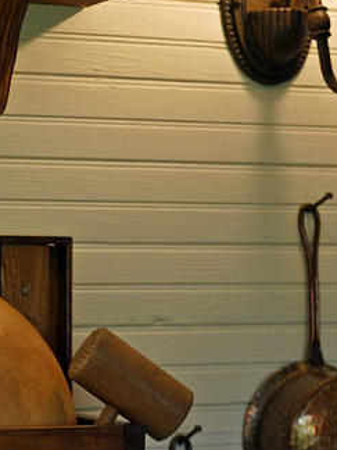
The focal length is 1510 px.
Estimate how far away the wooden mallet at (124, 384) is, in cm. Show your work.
Opposite edges: (77, 349), (182, 425)
Physical size: about 16.3 cm
Size in pixels = sqrt((182 - 77)^2 + (425 - 349)^2) = 130 px
Distance from the camera = focal length * physical size / size in pixels = 1510 * 16.3 / 130 = 189.3 cm
